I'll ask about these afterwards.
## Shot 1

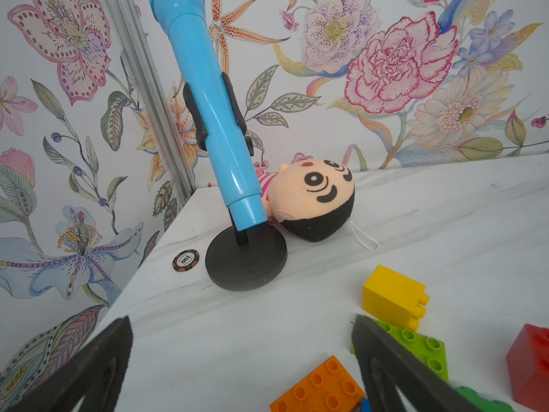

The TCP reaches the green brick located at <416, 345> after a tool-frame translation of 5.3 inches to the right, 3.4 inches down and 2.0 inches forward.
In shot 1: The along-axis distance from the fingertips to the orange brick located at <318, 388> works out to 1.2 inches.
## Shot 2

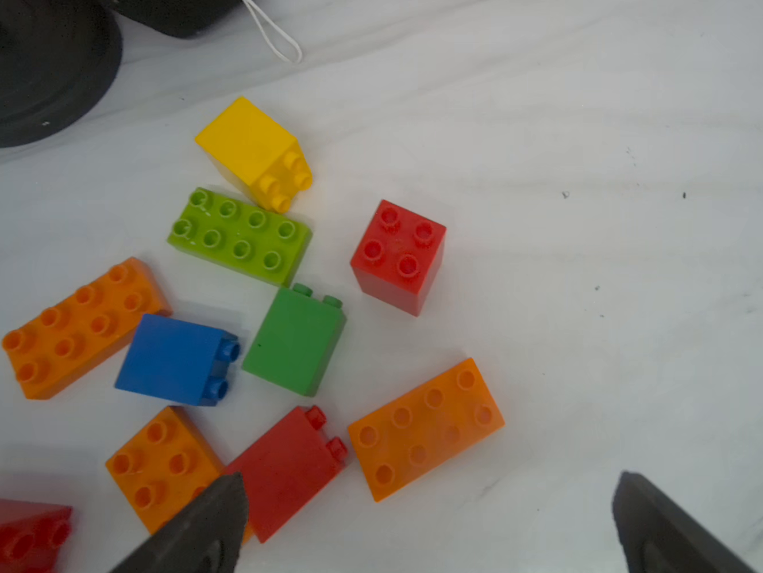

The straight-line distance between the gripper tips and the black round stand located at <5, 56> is 12.0 inches.
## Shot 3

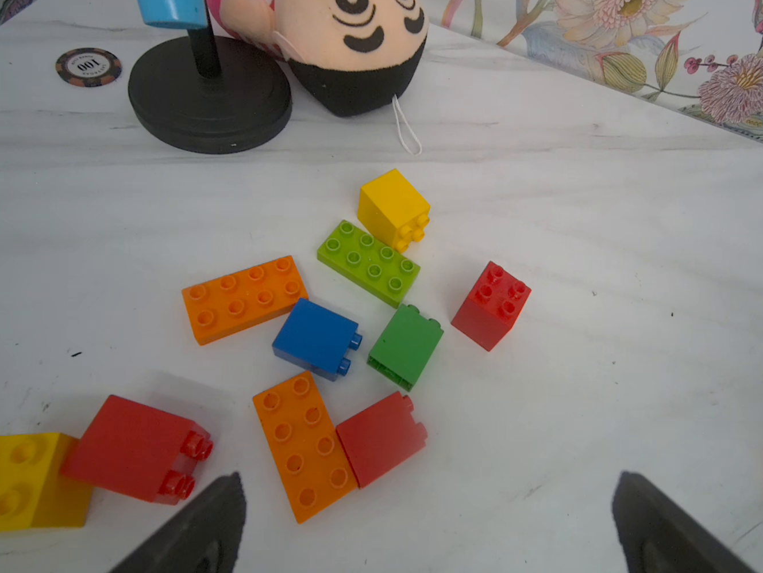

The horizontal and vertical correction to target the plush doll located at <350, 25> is 2.1 inches to the left and 4.4 inches up.
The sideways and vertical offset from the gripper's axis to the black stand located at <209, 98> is 6.3 inches to the left and 2.8 inches up.
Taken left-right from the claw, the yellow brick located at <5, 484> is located 6.3 inches to the left.
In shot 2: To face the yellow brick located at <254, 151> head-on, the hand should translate 3.3 inches to the left and 2.2 inches up.
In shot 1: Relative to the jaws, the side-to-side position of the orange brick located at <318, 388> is 2.2 inches to the right.
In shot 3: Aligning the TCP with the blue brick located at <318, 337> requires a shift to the left.
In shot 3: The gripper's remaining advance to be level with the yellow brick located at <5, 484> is 1.3 inches.
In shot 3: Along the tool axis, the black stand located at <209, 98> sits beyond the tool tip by 9.6 inches.
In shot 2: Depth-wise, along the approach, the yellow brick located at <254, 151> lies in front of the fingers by 4.9 inches.
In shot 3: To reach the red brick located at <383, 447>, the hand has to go left.
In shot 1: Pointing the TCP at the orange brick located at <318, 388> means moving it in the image down.
